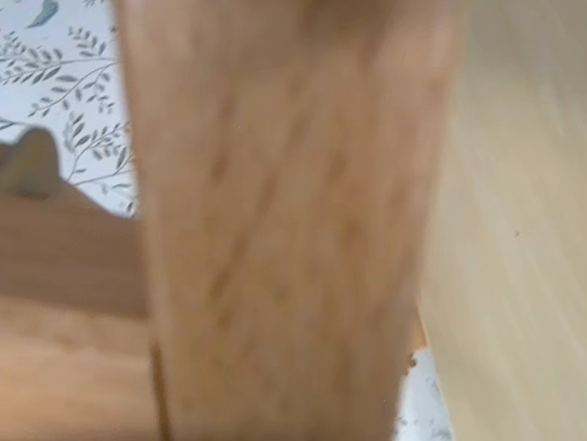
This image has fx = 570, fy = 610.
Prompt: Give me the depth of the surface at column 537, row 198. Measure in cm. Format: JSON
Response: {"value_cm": 25.8}

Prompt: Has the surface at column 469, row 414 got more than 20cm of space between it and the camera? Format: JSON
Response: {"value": true}

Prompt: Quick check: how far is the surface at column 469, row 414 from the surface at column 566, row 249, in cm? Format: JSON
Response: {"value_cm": 10.7}

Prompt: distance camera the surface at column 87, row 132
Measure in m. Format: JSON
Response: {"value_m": 0.388}

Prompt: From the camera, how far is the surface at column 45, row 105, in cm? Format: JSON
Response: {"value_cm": 39.0}

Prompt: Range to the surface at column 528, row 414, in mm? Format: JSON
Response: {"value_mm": 280}

